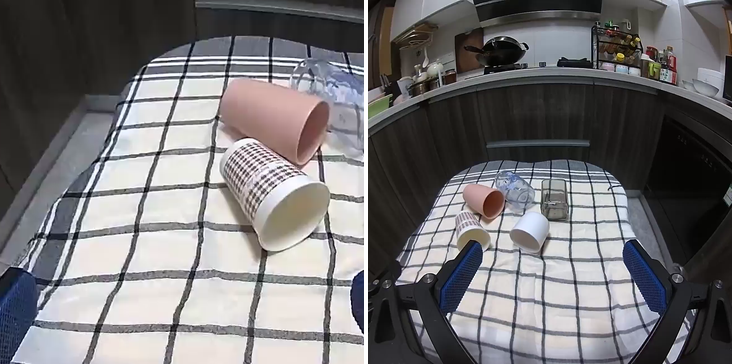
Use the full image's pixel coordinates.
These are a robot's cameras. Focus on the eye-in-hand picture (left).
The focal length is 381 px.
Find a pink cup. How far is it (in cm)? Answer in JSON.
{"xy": [273, 120], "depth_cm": 37.3}
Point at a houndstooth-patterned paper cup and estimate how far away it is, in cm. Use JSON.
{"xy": [270, 190], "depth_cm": 29.7}
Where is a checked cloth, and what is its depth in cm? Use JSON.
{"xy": [198, 330], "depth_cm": 27.5}
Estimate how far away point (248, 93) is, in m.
0.40
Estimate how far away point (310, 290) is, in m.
0.29
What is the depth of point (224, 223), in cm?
34.9
